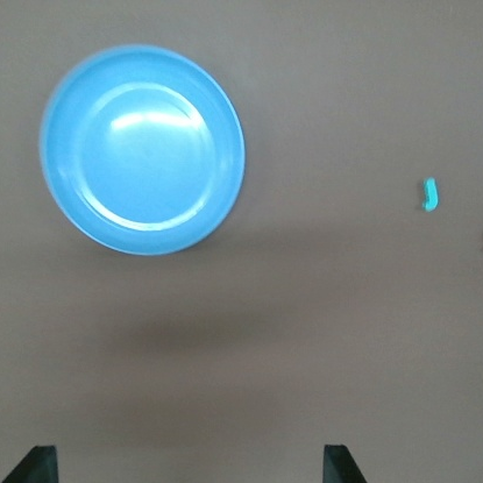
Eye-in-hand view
Input: Does a 50 cm opening suffice to grasp the blue plate across its width? Answer in JSON.
Output: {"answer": true}
Input: depth of the blue plate
I need it in centimetres. Answer in JSON.
Output: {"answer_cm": 45.3}
